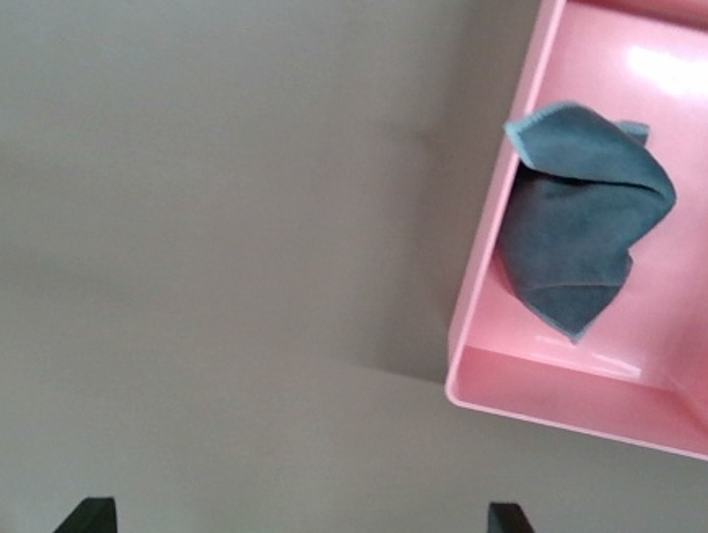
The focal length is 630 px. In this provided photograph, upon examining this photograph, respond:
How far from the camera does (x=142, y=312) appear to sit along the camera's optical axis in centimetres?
57.1

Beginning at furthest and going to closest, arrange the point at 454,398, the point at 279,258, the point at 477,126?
the point at 279,258, the point at 477,126, the point at 454,398

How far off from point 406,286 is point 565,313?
0.138 meters

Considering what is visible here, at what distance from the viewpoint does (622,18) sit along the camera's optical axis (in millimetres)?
484

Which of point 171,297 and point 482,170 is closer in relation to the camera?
point 482,170

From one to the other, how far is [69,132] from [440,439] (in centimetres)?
42.7

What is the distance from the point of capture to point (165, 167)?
0.534m

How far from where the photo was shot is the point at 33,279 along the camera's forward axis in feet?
1.863

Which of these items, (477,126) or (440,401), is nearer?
(477,126)

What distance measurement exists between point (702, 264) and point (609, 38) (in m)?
0.204

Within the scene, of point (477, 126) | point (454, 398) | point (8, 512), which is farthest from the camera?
point (8, 512)

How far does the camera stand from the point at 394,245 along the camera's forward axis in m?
0.542

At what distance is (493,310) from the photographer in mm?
552

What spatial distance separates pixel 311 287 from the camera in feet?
1.824

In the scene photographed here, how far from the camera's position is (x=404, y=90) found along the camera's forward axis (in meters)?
0.508

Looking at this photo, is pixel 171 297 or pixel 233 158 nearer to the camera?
pixel 233 158

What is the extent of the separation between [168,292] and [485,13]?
0.353 m

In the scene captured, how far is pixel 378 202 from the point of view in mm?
533

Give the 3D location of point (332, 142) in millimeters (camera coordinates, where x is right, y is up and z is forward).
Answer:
(-17, 101, 522)

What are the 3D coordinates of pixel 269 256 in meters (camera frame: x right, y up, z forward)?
(-0.074, 0.008, 0.551)

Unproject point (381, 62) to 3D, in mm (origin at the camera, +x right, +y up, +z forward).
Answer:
(22, 161, 503)

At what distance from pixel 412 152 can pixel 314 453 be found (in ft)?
0.978

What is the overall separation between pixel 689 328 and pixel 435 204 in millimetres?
248
